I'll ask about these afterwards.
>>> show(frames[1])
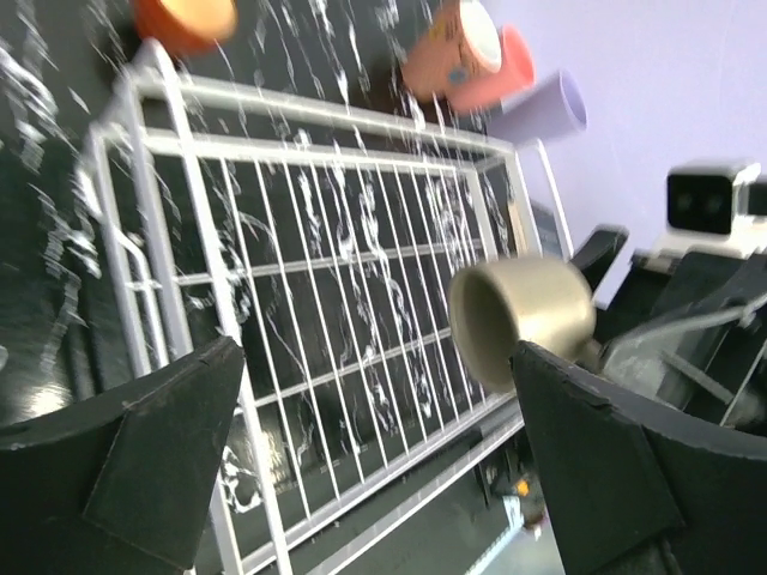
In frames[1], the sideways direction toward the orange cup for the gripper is left.
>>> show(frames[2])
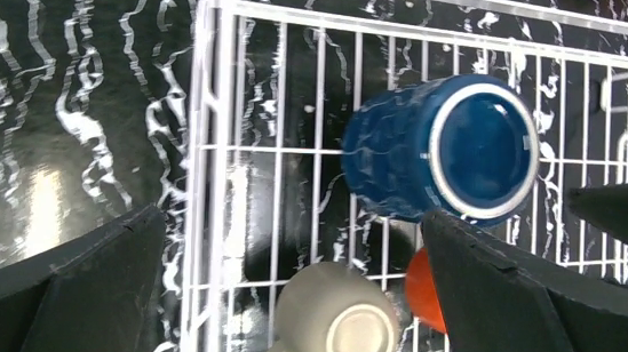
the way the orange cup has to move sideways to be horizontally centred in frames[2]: left.
